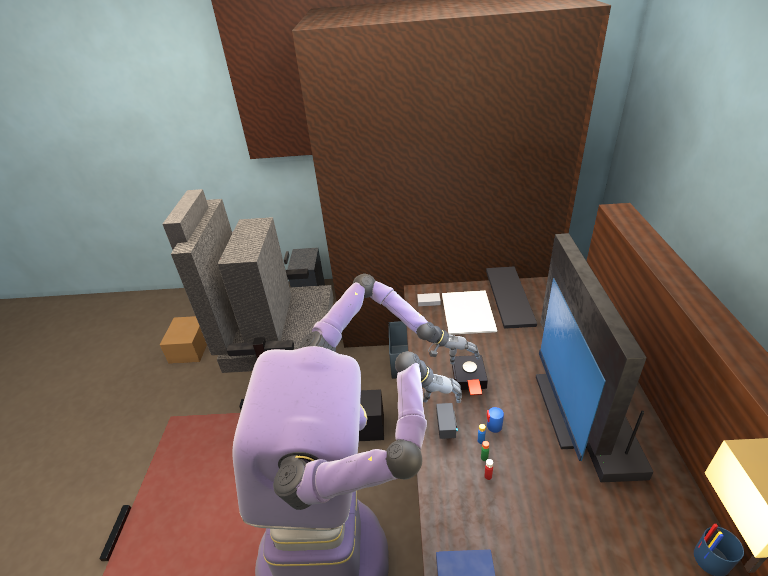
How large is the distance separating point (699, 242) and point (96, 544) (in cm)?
334.9

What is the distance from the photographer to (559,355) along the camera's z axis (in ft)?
5.67

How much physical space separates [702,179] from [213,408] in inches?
117.63

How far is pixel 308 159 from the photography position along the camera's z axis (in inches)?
131.51

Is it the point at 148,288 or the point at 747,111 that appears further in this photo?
the point at 148,288

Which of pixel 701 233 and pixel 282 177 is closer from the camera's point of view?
pixel 701 233

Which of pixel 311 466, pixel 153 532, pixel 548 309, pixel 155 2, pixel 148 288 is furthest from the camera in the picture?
pixel 148 288

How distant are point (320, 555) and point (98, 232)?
3095mm

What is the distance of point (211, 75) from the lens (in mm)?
3005

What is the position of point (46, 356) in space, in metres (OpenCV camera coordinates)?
(-2.425, 0.492, 3.431)

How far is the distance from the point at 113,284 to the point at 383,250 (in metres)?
2.54

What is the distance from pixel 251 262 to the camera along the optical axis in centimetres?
216.4

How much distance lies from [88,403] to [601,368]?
305.6 centimetres

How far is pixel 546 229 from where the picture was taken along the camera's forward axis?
274.1 cm

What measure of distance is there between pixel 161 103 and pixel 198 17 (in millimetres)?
605

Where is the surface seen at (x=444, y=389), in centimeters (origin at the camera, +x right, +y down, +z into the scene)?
(17.8, 29.9, 140.8)

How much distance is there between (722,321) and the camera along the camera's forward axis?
150.7 centimetres

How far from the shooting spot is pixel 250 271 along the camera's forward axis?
2.19 m

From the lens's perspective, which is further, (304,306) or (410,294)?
(304,306)

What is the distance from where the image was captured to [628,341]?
125.8cm

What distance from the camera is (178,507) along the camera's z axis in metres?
2.43

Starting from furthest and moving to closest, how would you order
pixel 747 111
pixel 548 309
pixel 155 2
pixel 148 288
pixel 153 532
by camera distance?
1. pixel 148 288
2. pixel 155 2
3. pixel 153 532
4. pixel 747 111
5. pixel 548 309

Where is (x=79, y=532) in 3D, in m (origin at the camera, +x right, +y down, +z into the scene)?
(-1.509, 1.212, 2.368)
